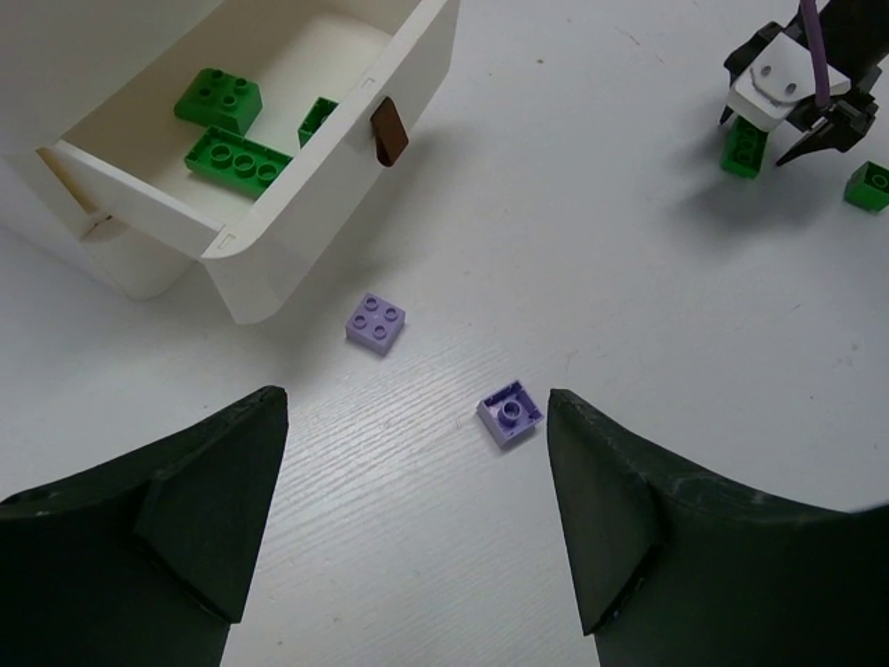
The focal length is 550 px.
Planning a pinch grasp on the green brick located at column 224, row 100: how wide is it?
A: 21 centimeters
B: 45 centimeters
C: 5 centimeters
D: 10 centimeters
C
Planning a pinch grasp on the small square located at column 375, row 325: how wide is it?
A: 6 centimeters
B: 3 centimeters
B
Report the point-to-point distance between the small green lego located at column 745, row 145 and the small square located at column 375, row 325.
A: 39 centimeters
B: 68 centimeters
A
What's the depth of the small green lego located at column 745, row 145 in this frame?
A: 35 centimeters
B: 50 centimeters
B
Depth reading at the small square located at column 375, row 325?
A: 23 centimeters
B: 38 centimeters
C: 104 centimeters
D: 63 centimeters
B
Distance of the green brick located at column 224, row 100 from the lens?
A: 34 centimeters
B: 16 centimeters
A
